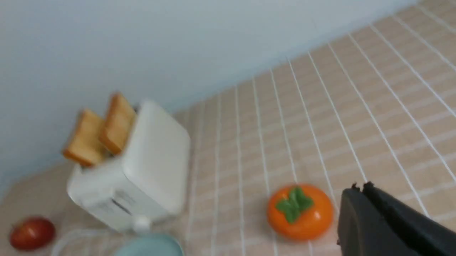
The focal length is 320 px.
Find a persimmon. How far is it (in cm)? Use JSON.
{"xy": [300, 213], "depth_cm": 40.5}
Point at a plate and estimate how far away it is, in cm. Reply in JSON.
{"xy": [155, 244], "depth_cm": 53.4}
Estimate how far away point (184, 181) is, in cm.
60.0
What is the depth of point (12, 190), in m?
0.968
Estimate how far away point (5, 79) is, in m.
0.787
